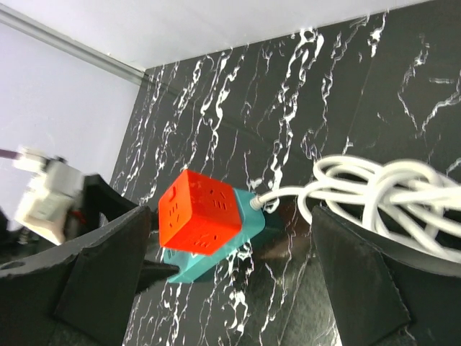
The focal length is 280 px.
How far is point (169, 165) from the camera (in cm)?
49.8
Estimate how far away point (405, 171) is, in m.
0.189
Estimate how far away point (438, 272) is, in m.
0.063
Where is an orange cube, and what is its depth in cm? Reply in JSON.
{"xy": [199, 215], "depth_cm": 24.9}
